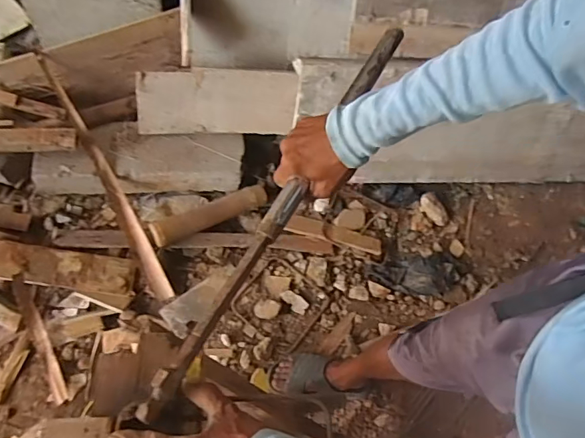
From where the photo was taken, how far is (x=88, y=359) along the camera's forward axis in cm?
121.5

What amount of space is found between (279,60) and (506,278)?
3.081 feet

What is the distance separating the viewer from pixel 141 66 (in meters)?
1.418

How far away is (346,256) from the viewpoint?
4.716 ft

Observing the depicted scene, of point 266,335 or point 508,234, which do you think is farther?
point 508,234

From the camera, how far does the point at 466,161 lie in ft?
4.979

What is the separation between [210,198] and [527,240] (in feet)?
3.289

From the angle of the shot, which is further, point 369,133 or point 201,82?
point 201,82

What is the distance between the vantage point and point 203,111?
133.6cm

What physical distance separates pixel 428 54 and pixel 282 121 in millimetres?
435

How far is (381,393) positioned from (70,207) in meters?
1.028

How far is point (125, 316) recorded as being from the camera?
49.13 inches

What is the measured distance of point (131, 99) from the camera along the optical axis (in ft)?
4.671

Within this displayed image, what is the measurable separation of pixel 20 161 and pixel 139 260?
451mm

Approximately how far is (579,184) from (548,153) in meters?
0.210

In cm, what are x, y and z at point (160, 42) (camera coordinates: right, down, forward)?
(-38.1, -50.7, 139.4)

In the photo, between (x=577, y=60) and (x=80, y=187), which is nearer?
(x=577, y=60)

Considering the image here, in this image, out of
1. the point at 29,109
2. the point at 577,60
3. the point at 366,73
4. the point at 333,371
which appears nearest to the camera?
the point at 577,60

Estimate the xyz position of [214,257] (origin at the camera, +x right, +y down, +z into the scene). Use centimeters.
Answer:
(-22.8, 11.3, 139.6)

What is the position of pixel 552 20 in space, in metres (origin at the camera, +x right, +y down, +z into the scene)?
(0.212, -0.162, 0.416)

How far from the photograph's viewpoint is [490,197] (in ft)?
5.338

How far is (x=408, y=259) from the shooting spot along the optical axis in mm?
1457

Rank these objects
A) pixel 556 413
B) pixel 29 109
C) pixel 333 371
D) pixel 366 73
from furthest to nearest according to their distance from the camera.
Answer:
pixel 29 109 > pixel 333 371 > pixel 366 73 > pixel 556 413
